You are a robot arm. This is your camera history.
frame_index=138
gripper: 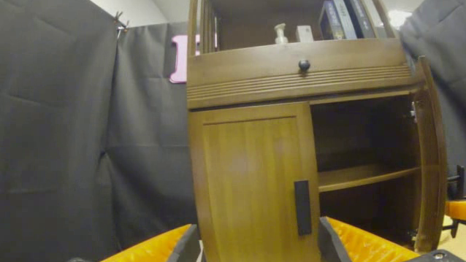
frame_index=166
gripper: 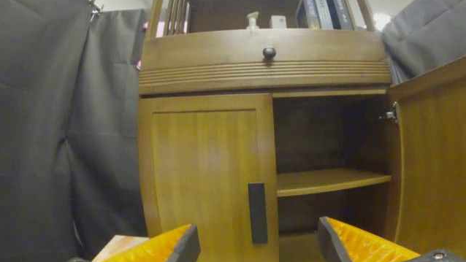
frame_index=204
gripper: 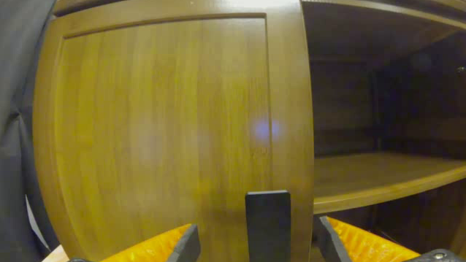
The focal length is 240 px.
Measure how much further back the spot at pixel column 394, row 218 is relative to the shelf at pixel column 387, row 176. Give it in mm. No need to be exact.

About 192 millimetres

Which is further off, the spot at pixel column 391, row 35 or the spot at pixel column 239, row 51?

The spot at pixel column 391, row 35

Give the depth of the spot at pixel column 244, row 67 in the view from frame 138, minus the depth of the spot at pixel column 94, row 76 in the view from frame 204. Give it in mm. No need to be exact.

376 millimetres

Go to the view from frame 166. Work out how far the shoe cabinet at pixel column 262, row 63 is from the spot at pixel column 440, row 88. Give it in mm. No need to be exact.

About 379 millimetres

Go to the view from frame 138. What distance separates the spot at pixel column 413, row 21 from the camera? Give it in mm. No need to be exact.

About 995 millimetres

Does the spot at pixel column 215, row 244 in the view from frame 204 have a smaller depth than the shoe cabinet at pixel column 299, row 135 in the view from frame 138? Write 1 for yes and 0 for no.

1

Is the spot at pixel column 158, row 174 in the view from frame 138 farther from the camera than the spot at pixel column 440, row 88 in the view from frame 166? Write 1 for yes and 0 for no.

1

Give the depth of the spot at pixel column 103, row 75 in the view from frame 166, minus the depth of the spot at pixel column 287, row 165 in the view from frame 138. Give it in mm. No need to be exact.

607 millimetres

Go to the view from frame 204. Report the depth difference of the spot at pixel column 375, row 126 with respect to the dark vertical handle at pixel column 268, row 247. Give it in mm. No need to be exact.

About 376 millimetres

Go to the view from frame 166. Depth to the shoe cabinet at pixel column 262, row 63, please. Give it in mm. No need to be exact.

About 498 millimetres

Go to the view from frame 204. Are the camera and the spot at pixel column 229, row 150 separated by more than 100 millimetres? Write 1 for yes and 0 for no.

1

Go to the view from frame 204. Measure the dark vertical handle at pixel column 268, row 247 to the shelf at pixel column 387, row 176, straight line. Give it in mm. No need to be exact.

About 203 millimetres

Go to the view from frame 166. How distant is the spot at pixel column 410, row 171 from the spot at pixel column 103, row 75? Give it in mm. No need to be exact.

About 1394 millimetres

